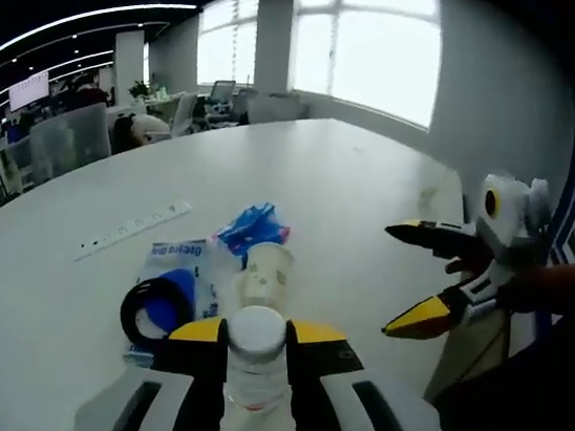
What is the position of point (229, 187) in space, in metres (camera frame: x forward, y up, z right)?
(0.551, 0.072, -0.149)

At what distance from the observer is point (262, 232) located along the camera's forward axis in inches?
15.94

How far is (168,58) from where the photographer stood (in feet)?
13.418

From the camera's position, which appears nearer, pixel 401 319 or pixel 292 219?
pixel 401 319

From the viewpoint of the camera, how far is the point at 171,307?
0.884ft

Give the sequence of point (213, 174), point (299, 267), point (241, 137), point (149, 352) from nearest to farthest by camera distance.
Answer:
point (149, 352) → point (299, 267) → point (213, 174) → point (241, 137)

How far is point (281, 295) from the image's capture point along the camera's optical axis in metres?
0.302

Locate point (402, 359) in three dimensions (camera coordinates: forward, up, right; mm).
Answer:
(241, -209, 172)

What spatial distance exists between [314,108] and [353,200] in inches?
90.11

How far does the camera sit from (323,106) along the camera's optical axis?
2354 mm

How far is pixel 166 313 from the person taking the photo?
0.261 meters

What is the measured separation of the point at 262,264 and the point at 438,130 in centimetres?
211.6

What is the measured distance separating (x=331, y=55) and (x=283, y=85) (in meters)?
0.799

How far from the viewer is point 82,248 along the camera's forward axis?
0.330m

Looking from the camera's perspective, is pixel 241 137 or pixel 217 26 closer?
pixel 241 137

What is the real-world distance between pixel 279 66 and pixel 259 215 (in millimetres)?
2899

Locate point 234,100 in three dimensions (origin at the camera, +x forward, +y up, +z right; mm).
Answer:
(2472, 1459, -650)

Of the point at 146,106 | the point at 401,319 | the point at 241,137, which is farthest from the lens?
the point at 146,106

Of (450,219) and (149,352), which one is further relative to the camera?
(450,219)

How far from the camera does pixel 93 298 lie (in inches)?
10.05

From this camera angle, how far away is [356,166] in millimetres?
721

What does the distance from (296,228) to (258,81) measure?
3.146 m

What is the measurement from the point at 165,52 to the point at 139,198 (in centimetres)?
623.7
